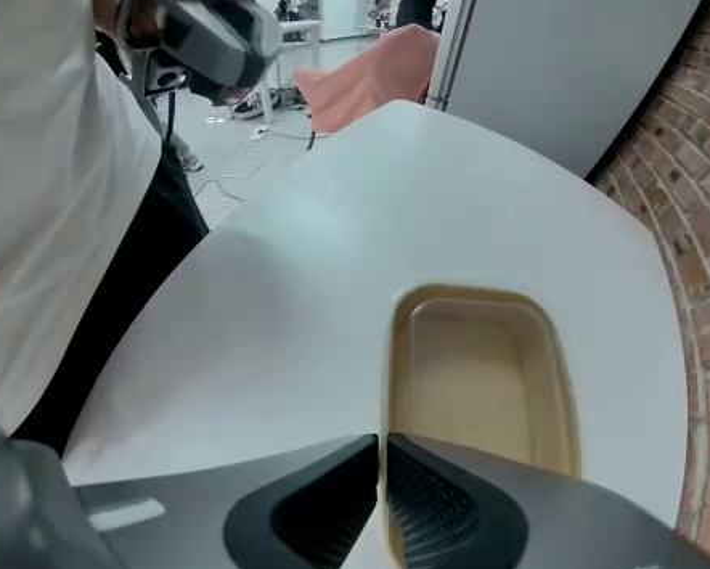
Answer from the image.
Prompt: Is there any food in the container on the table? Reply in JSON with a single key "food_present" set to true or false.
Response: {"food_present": false}

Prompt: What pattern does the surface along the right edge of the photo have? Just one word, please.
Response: Brick

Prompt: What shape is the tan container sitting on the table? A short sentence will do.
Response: It is a rectangle with rounded corners.

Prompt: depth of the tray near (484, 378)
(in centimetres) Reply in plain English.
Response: I'd say 15.1 cm.

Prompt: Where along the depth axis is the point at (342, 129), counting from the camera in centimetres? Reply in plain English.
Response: That's 35.1 cm.

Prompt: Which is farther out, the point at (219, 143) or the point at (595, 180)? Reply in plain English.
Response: That's the point at (219, 143).

